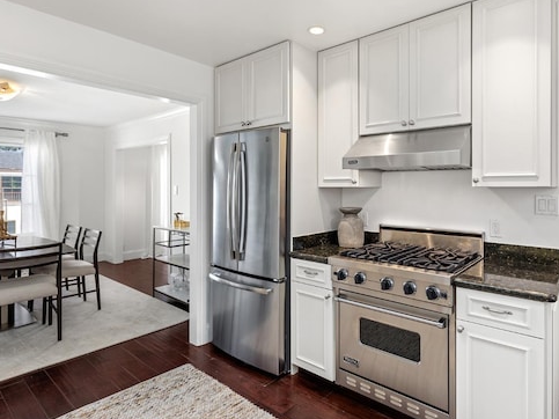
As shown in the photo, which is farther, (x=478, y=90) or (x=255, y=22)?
(x=255, y=22)

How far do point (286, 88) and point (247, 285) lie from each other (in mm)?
1559

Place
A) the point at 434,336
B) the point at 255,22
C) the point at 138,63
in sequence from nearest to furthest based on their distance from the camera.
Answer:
the point at 434,336 < the point at 255,22 < the point at 138,63

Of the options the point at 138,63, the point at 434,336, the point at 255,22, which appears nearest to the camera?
the point at 434,336

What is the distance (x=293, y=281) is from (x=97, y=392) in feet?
5.01

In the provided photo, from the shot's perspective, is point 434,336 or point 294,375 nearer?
point 434,336

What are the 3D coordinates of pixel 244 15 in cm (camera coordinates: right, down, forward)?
(-22, -126, 228)

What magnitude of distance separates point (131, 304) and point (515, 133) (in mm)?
4289

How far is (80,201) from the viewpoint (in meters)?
6.81

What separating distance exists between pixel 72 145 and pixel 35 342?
424cm

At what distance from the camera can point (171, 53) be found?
3.01m

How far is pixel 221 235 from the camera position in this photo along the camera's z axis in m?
3.03

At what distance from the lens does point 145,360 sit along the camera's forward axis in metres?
3.05

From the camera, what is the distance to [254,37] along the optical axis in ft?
8.57

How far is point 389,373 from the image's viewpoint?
210cm

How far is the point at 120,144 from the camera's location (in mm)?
6635

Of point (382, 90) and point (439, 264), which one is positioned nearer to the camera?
point (439, 264)

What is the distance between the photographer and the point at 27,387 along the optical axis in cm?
273

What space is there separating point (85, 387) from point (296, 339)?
153 centimetres

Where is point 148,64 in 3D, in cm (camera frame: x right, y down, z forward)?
(-103, -117, 289)

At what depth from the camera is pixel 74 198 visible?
22.1 ft

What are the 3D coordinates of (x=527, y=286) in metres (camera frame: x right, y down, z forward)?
(1.22, 0.38, 1.63)

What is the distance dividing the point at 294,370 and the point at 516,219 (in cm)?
192
